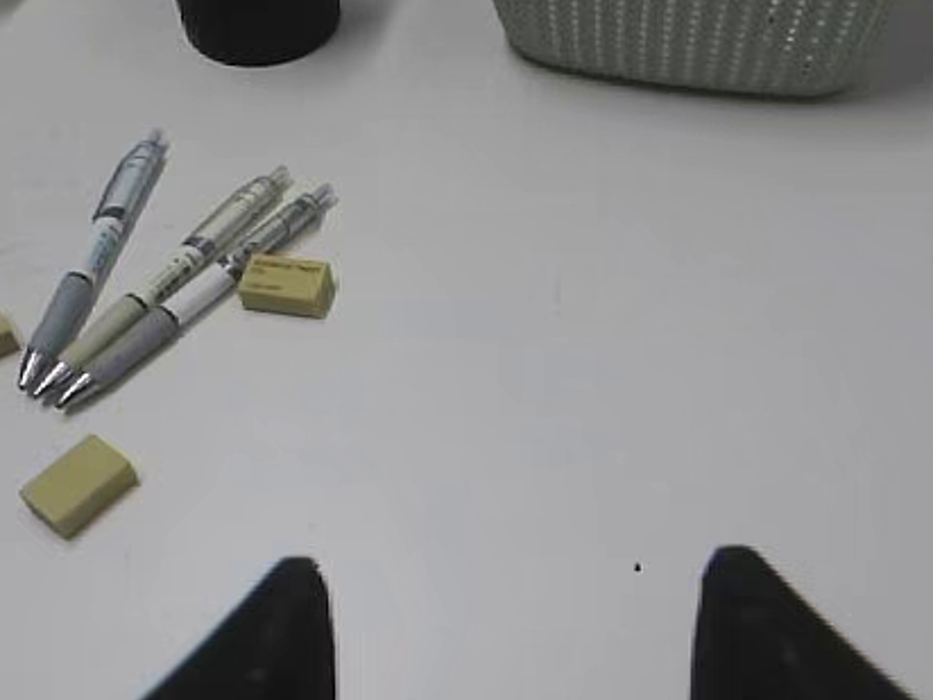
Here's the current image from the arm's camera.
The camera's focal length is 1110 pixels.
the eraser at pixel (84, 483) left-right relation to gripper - Left
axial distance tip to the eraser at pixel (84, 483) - 23.3 centimetres
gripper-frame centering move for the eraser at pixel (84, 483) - 14.1 centimetres left; 10.3 centimetres down
